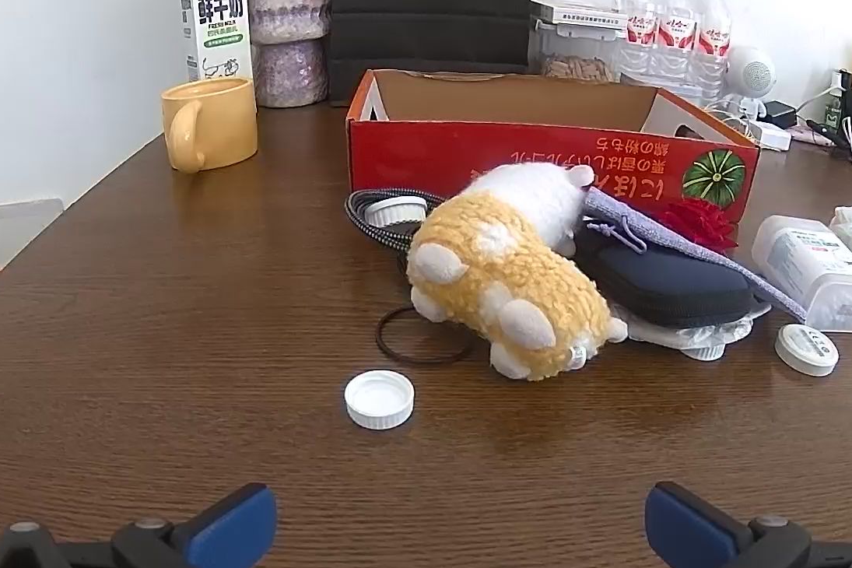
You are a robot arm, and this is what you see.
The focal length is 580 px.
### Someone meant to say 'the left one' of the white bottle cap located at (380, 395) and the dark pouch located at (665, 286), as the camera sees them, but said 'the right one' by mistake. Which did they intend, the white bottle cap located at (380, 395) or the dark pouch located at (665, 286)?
the white bottle cap

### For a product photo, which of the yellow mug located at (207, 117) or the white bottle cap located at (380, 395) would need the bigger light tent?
the yellow mug

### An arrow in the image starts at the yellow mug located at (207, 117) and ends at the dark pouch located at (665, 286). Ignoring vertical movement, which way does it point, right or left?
right

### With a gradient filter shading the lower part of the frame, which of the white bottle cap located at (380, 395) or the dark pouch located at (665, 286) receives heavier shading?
the white bottle cap

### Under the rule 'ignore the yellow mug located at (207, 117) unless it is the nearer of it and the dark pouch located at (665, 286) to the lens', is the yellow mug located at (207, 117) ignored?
yes

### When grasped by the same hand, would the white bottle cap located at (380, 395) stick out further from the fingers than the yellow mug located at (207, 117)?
no

